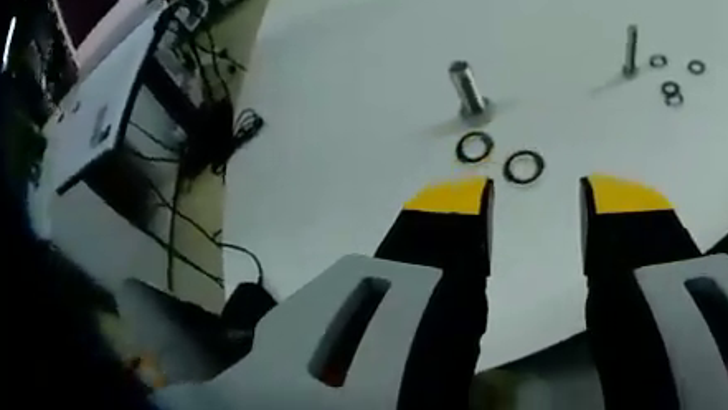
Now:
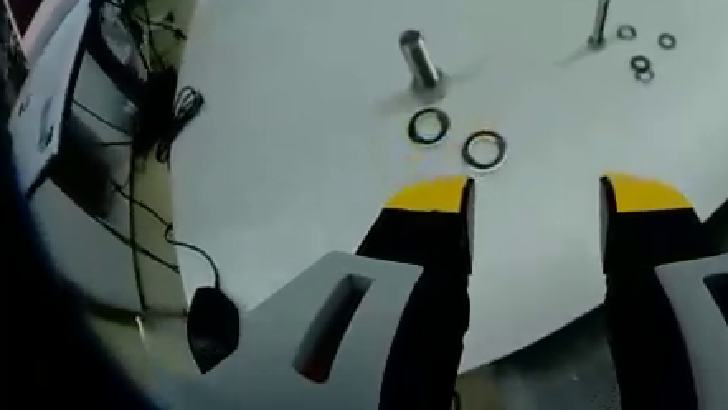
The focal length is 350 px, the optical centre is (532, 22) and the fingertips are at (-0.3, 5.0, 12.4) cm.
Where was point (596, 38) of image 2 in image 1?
[629, 67]
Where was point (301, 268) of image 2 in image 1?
[317, 272]
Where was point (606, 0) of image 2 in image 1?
[634, 30]
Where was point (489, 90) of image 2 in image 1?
[531, 116]
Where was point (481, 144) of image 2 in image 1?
[521, 163]
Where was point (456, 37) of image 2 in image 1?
[502, 68]
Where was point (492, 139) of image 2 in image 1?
[531, 158]
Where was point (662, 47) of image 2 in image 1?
[692, 72]
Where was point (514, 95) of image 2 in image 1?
[553, 120]
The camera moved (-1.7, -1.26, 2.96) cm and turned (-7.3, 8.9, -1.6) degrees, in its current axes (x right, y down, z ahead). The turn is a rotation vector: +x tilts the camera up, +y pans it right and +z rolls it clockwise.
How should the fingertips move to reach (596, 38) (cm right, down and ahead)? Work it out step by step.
Same point in image 1: (629, 67)
Lens distortion: too large to triangulate
Depth by eye ≈ 32.0 cm
Right of the camera ≈ 6.0 cm
Down from the camera ≈ 1.5 cm
Offset = (right, down, depth) - fingertips = (6.0, 1.5, 32.0) - (-0.3, 5.0, 12.4) = (6.3, -3.5, 19.6) cm
Would the fingertips close on that exact spot? no
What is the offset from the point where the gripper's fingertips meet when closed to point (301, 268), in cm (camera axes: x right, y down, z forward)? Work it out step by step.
Same point in image 1: (317, 272)
Lens distortion: too large to triangulate
Depth by eye ≈ 17.5 cm
Right of the camera ≈ -17.9 cm
Down from the camera ≈ 19.0 cm
Offset = (right, down, depth) - fingertips = (-17.9, 19.0, 17.5) - (-0.3, 5.0, 12.4) = (-17.6, 14.0, 5.1) cm
Would the fingertips close on that exact spot? no
